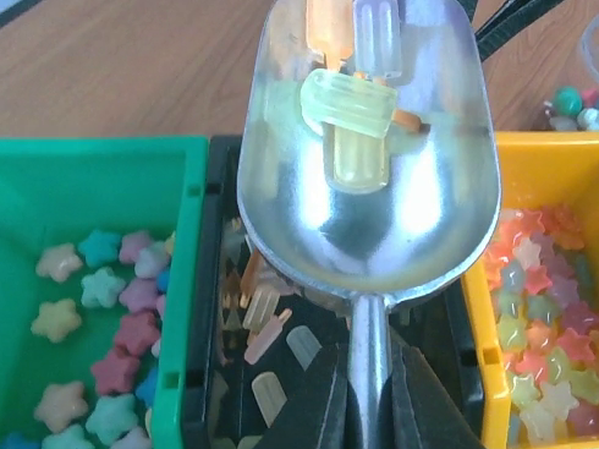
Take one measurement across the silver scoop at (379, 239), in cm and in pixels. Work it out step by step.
True size ≈ 4.8 cm
Endpoints: (253, 243), (489, 237)
Apparent size = √((489 - 253)² + (243 - 237)²) = 236 px
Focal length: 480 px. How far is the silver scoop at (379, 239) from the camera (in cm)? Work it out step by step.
Depth = focal length × true size / apparent size = 480 × 4.8 / 236 = 9.8 cm
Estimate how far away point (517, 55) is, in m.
0.42
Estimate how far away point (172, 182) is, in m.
0.26
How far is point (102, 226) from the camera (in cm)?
28.9
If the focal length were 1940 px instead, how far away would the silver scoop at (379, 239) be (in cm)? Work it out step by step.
Depth = focal length × true size / apparent size = 1940 × 4.8 / 236 = 39.5 cm
